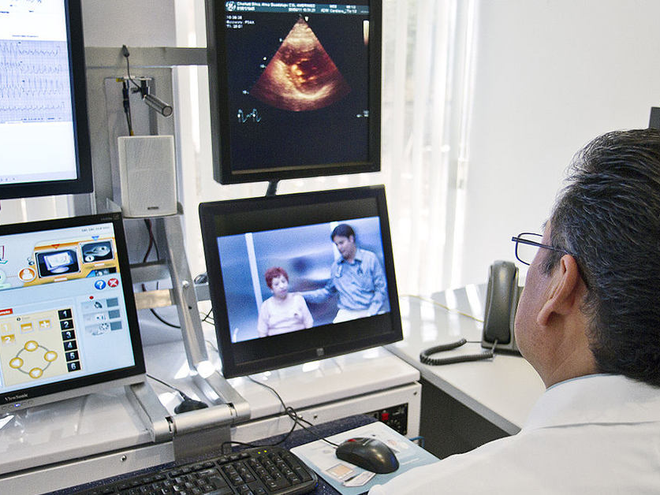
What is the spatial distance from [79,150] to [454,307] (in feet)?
3.77

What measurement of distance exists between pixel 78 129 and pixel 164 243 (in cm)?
38

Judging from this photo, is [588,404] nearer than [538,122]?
Yes

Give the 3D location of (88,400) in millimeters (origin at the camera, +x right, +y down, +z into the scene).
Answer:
(-503, 320, 1479)

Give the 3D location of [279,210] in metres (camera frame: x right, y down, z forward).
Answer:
(-0.11, -0.08, 1.58)

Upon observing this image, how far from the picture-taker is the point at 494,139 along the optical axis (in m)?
3.19

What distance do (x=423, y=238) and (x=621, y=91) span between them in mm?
1180

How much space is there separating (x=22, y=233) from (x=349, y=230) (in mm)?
698

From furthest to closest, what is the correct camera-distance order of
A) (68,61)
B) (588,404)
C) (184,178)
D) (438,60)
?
(438,60) > (184,178) > (68,61) > (588,404)

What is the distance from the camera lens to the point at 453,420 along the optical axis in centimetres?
205

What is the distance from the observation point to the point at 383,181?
3.22 metres

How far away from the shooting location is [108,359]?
1.45 metres

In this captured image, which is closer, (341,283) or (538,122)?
(341,283)

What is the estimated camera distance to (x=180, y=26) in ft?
8.62

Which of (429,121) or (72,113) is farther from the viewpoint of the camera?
(429,121)

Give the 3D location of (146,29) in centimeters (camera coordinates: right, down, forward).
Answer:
(-43, -51, 167)

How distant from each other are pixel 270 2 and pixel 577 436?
1121mm

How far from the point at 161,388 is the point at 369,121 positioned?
781mm

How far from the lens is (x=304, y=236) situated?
1.60 metres

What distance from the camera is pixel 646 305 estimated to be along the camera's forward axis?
2.54ft

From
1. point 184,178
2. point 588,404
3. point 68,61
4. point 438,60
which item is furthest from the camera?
point 438,60

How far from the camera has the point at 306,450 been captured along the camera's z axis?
4.54 ft

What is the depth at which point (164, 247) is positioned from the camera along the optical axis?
173 centimetres
